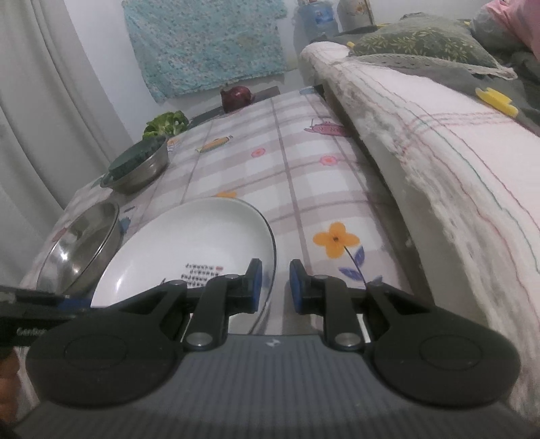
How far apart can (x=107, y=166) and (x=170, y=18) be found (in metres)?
1.33

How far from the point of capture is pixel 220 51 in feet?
5.81

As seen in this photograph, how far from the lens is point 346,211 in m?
0.21

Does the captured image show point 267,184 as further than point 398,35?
No

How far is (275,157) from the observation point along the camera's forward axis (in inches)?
12.66

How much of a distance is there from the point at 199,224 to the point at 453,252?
0.19 meters

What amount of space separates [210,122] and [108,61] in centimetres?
169.3

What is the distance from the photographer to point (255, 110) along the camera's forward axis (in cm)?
52.2

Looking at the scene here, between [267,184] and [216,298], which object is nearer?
[216,298]

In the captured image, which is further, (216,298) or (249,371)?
(216,298)

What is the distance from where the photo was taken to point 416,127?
0.17 metres

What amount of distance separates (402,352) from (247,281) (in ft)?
0.22

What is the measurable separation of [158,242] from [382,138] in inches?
8.80

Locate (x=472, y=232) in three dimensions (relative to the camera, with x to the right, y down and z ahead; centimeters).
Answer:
(10.2, 1.4, 9.9)

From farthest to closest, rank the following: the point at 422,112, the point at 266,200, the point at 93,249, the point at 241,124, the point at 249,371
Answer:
the point at 241,124 → the point at 93,249 → the point at 266,200 → the point at 422,112 → the point at 249,371

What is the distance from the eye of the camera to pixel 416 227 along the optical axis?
0.502 feet

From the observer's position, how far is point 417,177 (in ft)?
0.49

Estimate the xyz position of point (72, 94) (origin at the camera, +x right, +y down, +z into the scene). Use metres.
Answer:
(-1.504, -0.838, 1.287)

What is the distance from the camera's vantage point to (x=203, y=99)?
203.7 cm

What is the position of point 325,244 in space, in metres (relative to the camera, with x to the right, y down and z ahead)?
(0.040, 0.030, 0.191)

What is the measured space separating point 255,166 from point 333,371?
28.9cm

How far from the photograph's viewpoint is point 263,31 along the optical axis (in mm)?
1674

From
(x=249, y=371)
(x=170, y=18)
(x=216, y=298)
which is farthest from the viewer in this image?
(x=170, y=18)
